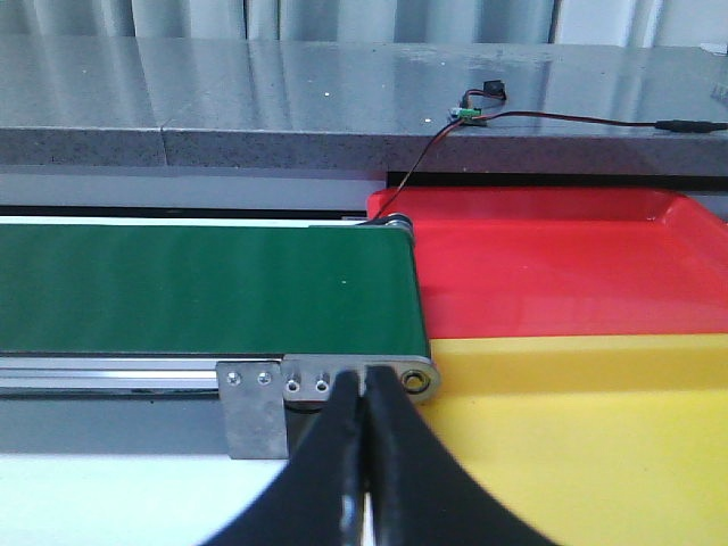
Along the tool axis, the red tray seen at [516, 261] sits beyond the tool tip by 15.3 inches.
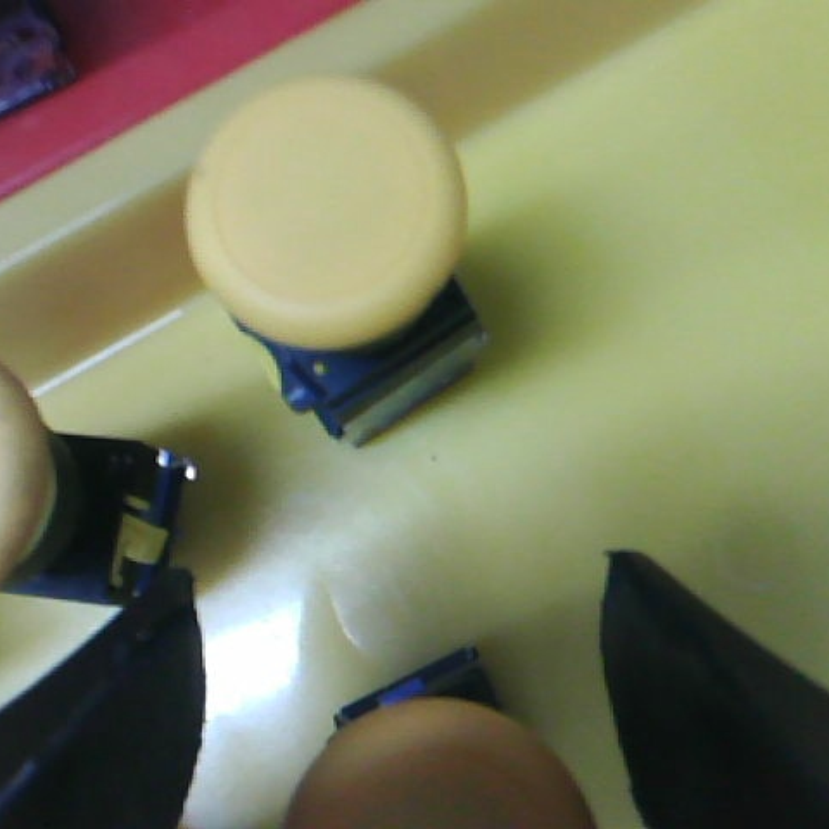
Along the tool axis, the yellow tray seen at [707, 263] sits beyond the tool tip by 3.6 inches.
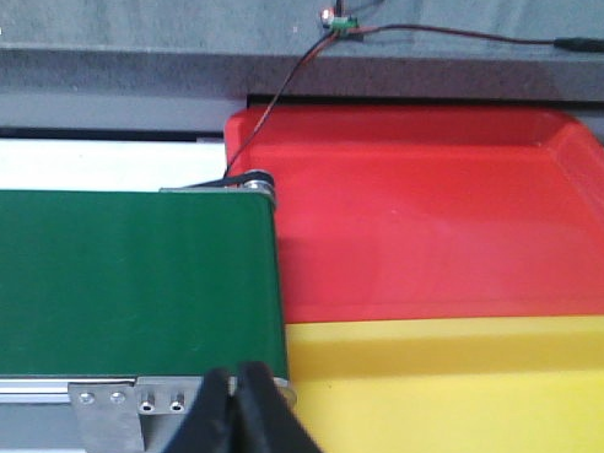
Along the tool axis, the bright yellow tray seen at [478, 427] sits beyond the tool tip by 8.1 inches.
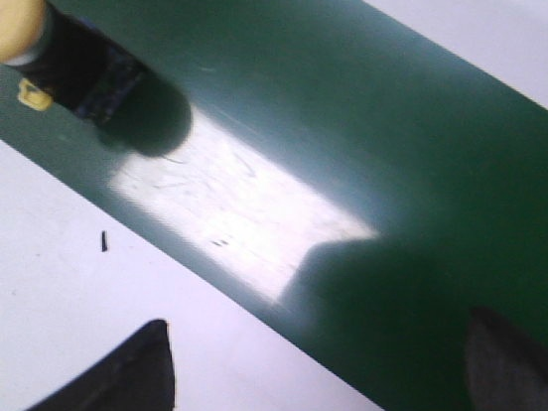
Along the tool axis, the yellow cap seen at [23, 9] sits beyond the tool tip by 3.0 inches.
